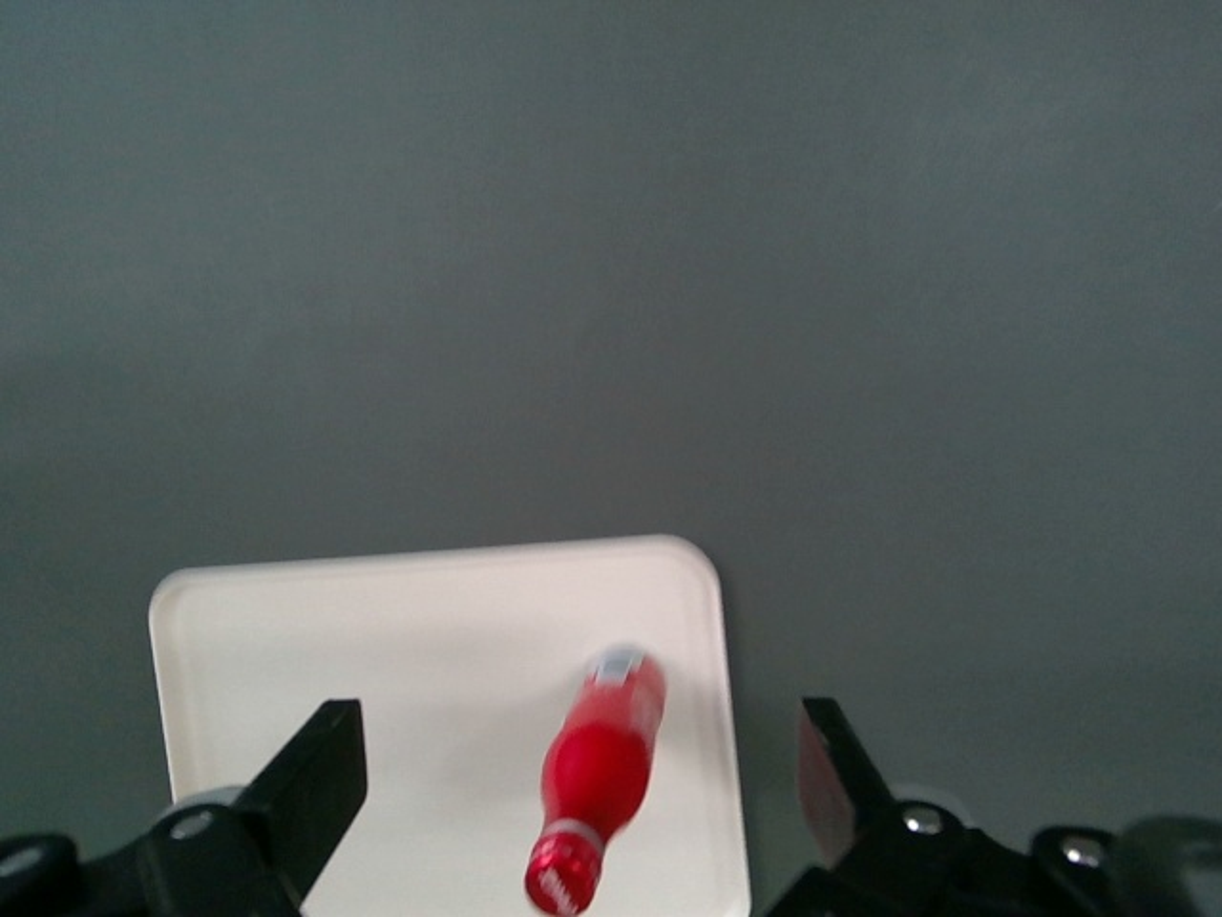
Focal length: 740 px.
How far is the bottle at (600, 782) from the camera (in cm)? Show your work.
True size ~ 4.9 cm
Edge pixels: (542, 768), (644, 793)
Size in the image = sqrt((644 - 542)**2 + (793 - 768)**2) = 105 px
Distance = focal length * true size / size in the image = 740 * 4.9 / 105 = 34.5 cm
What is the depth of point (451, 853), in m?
0.48
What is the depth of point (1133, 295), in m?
0.39
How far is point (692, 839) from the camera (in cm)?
45.5
